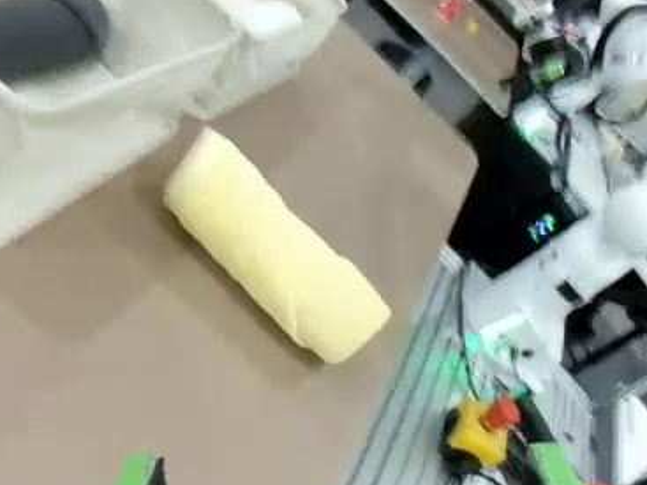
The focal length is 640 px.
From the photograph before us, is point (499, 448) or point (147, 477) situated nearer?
point (147, 477)

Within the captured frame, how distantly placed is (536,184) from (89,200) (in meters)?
1.778

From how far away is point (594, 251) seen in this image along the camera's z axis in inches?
36.84

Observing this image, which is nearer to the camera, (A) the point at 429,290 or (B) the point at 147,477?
(B) the point at 147,477

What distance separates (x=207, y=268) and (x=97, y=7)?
26.5 cm

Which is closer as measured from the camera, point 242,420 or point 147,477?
point 147,477

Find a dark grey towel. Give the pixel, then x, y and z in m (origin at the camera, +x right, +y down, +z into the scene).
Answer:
(23,27), at (-0.238, -0.174, 0.453)

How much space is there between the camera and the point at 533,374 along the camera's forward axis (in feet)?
3.437

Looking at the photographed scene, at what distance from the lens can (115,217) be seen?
0.505m

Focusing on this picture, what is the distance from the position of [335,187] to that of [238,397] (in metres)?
0.343

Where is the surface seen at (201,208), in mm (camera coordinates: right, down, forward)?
(-99, -28, 514)

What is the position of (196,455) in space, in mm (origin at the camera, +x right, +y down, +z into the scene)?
(-89, 147, 422)

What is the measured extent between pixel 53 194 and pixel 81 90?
0.528ft

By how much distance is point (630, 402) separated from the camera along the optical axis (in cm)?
122.4

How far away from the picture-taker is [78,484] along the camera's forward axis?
13.89 inches

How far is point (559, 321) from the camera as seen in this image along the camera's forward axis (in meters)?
1.017

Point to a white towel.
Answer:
(272,16)

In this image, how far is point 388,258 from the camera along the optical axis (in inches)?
29.10

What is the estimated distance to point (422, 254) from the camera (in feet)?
2.615

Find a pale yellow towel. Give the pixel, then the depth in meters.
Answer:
[277, 268], 0.518 meters
